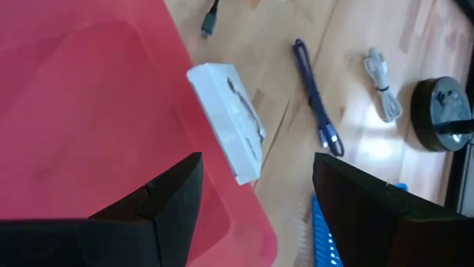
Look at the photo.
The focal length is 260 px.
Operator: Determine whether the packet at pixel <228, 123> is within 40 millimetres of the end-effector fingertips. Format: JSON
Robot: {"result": false}
